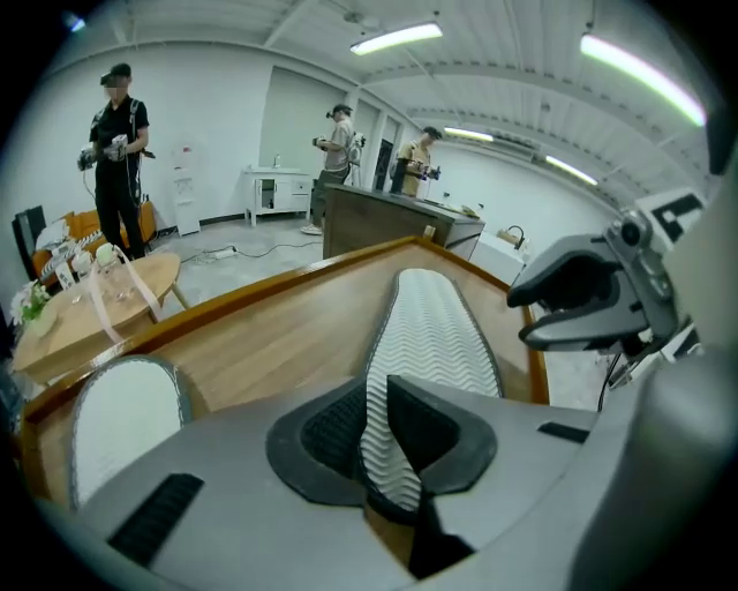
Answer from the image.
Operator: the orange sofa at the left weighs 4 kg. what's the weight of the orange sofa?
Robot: the orange sofa weighs 4 kg.
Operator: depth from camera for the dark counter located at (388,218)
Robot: 0.47 metres
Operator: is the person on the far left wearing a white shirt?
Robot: no, their shirt is black.
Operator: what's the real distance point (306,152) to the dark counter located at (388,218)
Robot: 3.30 metres
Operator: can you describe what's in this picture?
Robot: a gripper is holding a slipper-like item with a wavy white sole over a wooden surface, in a bright white room with a few people, some furniture and another gripper off to the right.
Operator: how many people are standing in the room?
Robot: three people
